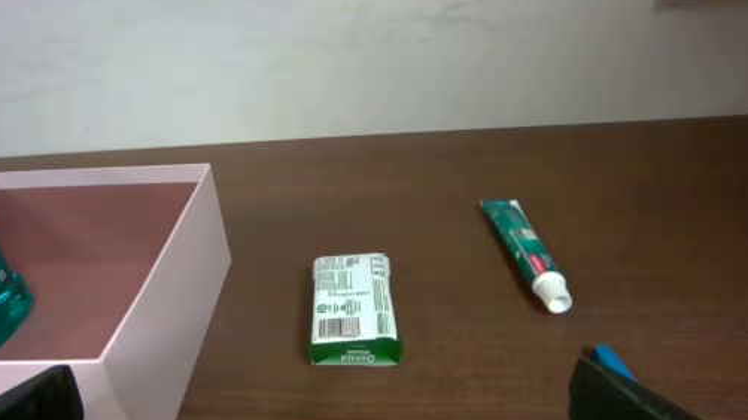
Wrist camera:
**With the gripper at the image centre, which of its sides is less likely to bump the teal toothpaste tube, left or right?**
left

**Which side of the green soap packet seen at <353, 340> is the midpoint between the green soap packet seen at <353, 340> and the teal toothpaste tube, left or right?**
right

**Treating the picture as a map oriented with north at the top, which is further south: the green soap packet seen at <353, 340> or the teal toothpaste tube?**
the green soap packet

